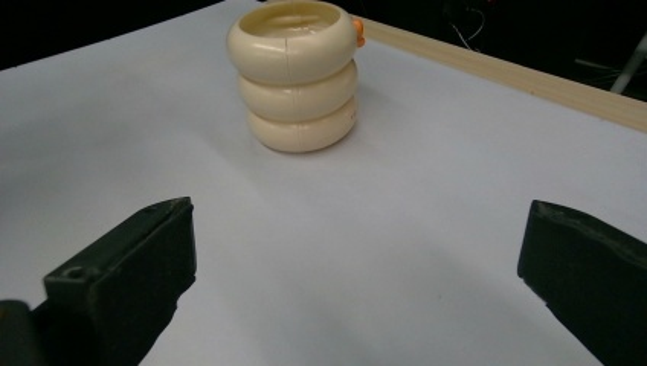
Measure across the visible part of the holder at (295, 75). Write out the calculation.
Actual span ≈ 9.0 cm
Opposite edges: (240, 76), (356, 76)
Span in pixels = 356 − 240 = 116 px
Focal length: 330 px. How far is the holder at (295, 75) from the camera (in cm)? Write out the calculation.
Distance = focal length × actual span / span in pixels = 330 × 9.0 / 116 = 25.6 cm
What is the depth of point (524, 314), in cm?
18.2
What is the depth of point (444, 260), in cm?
20.9
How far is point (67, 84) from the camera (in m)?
0.423
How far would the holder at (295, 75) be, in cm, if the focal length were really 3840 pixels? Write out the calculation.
Distance = focal length × actual span / span in pixels = 3840 × 9.0 / 116 = 297.9 cm
